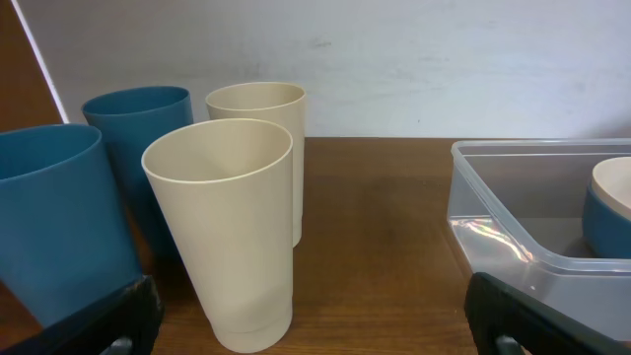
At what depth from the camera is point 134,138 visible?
0.852 ft

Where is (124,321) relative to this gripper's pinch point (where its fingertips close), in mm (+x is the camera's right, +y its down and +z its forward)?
(-46, 1, -18)

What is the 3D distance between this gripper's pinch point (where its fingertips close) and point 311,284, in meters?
0.232

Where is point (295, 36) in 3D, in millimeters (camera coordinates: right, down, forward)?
(-38, -243, 547)

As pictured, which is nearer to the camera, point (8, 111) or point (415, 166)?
point (415, 166)

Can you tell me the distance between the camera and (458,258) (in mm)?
341

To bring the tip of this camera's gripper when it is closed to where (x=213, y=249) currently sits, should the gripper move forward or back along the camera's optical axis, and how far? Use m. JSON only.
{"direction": "forward", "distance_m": 0.089}

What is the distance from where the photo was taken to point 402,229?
385mm

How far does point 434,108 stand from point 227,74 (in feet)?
1.278

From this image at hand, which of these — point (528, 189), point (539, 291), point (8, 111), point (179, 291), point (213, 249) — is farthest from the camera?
point (8, 111)

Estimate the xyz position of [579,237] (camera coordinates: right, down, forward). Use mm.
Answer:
(303, 68, 366)

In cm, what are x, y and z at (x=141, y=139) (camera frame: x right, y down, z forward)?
(-14.5, -3.2, 26.2)

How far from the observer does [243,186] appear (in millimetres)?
164

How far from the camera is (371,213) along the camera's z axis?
41.3 centimetres

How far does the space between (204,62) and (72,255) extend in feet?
1.500

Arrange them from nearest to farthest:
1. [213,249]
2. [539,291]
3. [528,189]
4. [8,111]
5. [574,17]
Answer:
[213,249] → [539,291] → [528,189] → [574,17] → [8,111]

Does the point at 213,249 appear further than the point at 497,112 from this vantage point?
No

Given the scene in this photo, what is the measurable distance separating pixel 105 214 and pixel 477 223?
31.5cm

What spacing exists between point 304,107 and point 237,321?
0.587 ft

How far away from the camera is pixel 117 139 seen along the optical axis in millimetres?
258

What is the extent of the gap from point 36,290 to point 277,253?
155 mm

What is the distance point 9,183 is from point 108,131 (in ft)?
0.319

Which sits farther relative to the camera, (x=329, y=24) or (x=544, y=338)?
(x=329, y=24)

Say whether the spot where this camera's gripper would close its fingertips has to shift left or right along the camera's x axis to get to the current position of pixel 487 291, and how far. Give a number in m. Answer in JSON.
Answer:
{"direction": "right", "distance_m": 0.046}

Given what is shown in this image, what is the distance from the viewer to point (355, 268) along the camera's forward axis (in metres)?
0.333

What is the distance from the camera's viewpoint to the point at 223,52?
0.566 meters

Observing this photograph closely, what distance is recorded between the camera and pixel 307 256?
0.348m
